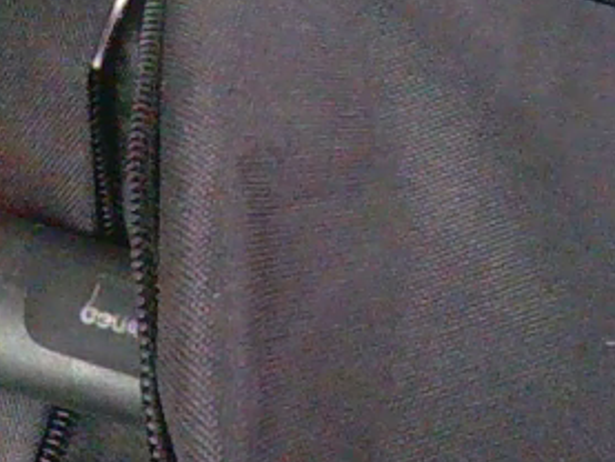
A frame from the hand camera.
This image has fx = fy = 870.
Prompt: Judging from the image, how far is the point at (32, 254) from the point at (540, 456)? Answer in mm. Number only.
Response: 86

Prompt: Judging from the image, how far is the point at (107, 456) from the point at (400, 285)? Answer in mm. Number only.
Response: 54

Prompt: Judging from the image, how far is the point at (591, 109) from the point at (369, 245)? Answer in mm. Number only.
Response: 55

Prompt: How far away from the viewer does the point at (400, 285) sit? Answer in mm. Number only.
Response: 141

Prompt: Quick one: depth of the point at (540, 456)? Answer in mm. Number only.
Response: 138

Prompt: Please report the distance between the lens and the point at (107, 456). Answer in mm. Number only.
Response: 134

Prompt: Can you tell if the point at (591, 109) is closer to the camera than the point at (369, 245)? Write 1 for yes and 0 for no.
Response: 0

